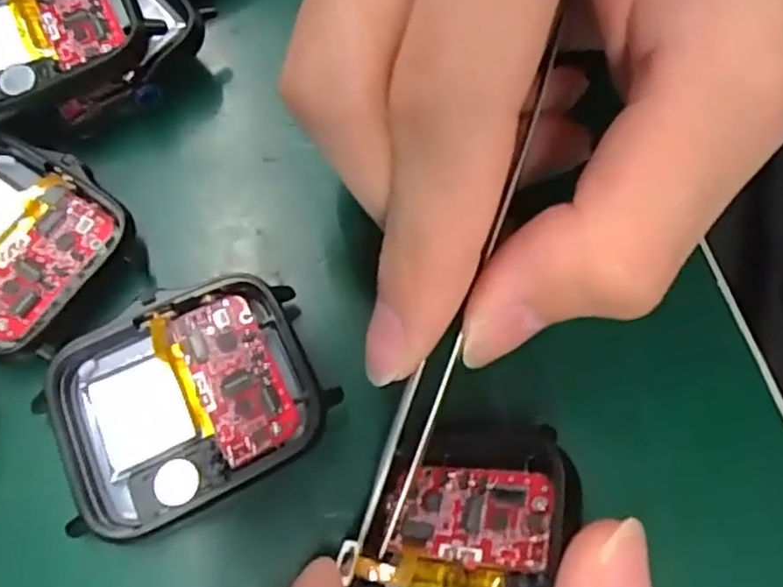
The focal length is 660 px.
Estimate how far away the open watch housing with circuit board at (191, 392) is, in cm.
12.1
